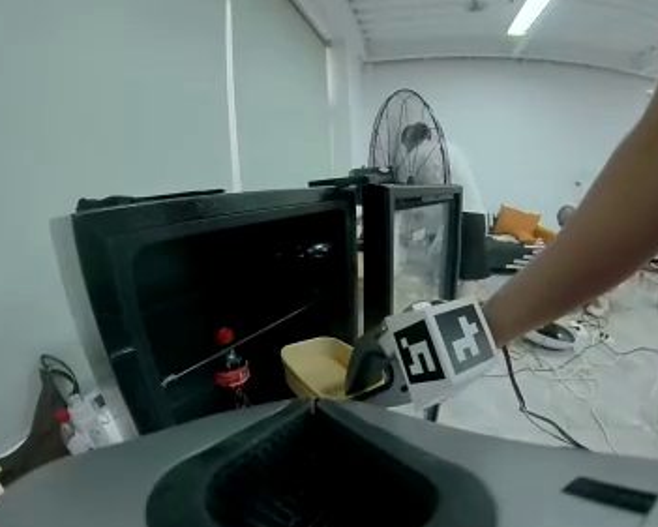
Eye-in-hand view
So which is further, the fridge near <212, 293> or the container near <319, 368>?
the fridge
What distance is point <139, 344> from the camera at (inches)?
around 7.8 inches
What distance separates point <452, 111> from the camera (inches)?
around 134.3 inches
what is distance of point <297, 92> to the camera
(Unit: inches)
around 83.2 inches
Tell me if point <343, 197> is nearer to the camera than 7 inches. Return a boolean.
false
